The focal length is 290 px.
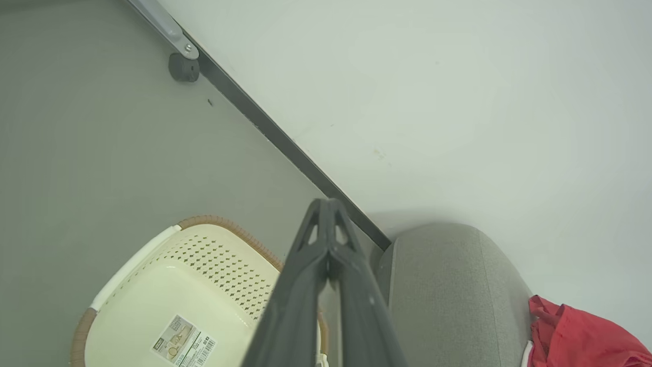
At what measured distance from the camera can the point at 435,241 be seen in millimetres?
729

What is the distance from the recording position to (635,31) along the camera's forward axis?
18.03 inches

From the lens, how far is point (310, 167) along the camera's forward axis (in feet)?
2.608

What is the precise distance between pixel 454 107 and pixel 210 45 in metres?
0.549

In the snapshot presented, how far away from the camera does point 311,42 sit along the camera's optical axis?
0.596m

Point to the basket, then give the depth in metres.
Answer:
(223, 262), 0.457 metres

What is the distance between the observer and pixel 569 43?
0.494 meters

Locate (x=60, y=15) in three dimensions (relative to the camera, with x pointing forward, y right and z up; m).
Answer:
(0.491, -0.470, 0.300)

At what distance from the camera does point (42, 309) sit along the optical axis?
12.98 inches

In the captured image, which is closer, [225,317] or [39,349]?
[39,349]

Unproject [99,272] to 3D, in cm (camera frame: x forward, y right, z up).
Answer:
(39.1, -32.4, -12.6)

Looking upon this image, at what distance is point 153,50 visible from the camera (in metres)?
0.611

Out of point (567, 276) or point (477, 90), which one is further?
point (567, 276)

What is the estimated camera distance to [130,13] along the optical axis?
1.991 feet

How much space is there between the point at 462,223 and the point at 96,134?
2.789 feet

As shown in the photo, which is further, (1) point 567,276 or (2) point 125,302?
(1) point 567,276

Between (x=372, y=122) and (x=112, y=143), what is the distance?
0.514 m

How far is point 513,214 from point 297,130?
598 mm
